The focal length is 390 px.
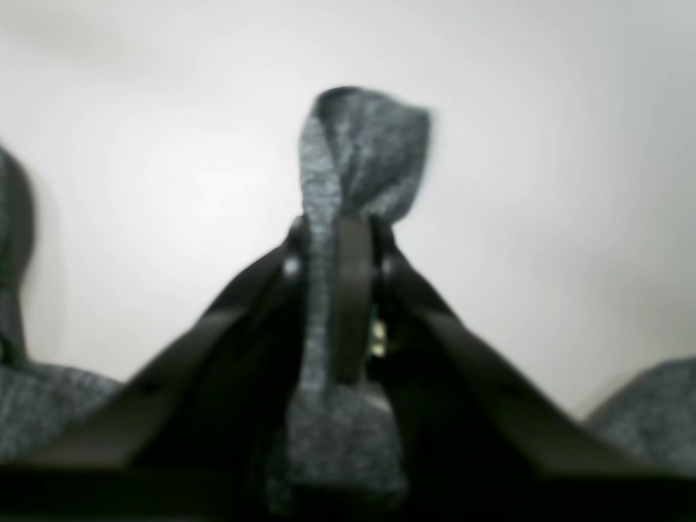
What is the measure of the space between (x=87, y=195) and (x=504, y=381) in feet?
0.40

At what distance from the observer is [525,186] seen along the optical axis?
12.3 centimetres

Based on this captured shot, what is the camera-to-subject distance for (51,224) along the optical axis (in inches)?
4.43

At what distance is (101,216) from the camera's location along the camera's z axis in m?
0.11

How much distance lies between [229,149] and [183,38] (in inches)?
1.59

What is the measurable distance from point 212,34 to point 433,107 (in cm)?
7.4

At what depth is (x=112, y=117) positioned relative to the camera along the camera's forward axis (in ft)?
0.39

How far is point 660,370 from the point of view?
117 millimetres

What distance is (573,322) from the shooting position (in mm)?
118

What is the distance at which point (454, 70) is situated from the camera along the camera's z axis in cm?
12.7

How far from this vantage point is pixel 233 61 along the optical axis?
12.3 centimetres

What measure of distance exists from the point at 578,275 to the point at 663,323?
0.03 metres

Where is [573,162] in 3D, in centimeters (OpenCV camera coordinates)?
(6.9, -3.0, 12.5)

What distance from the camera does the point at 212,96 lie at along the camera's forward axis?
12.1 centimetres

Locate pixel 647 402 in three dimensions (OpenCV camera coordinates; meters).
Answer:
(0.086, 0.041, 0.115)

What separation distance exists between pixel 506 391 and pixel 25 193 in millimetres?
139

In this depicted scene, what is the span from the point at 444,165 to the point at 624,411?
88 mm

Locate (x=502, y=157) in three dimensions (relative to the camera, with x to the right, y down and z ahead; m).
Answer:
(0.047, -0.032, 0.124)
